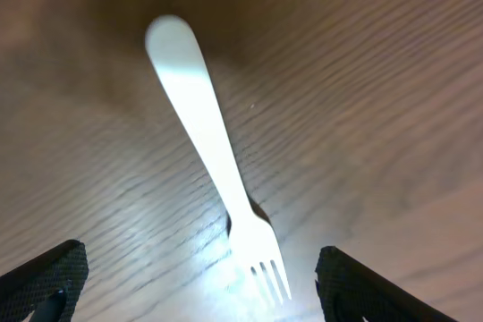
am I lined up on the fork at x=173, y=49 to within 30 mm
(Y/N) N
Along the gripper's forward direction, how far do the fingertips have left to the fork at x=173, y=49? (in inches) about 3 in
